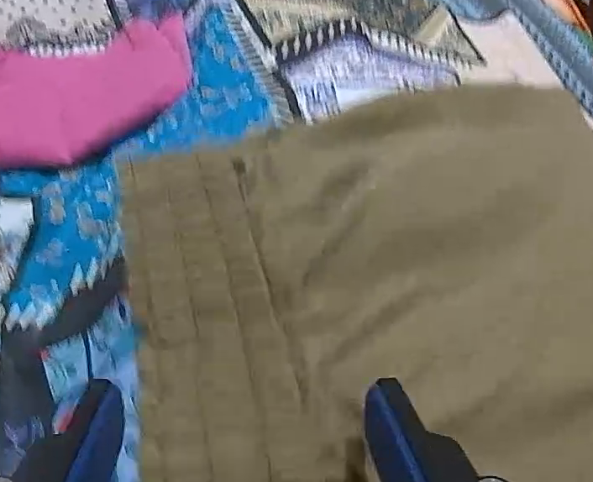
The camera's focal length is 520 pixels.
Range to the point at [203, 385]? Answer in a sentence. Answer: The range from the camera to the point at [203, 385] is 0.15 metres.
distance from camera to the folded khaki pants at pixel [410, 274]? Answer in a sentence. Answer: The distance from the camera to the folded khaki pants at pixel [410, 274] comes out to 0.17 metres.
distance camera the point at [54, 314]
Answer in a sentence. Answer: Along the camera's viewing axis, the point at [54, 314] is 0.27 metres out.
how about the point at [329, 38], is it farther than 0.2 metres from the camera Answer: yes
